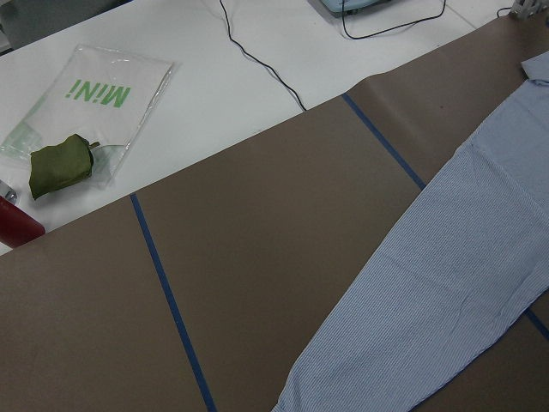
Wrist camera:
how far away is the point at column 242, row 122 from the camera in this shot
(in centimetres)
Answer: About 84.3 centimeters
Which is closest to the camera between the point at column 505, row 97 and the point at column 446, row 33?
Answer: The point at column 505, row 97
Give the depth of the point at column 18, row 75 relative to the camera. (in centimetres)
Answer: About 100.5 centimeters
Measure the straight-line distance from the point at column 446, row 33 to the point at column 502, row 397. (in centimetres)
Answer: About 76.8 centimeters
